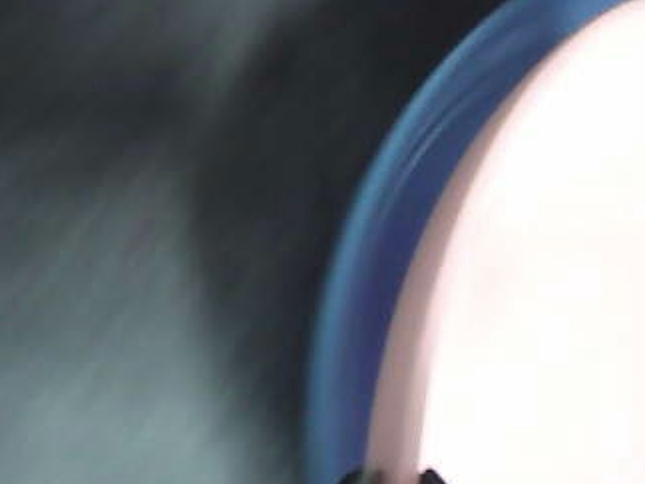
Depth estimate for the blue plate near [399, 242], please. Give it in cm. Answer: 19.0
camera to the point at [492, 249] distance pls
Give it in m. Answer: 0.163
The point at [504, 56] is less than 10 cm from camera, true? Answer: No.
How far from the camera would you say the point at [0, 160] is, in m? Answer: 0.172
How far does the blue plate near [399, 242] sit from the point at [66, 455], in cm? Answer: 7.9
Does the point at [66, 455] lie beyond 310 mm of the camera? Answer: No.
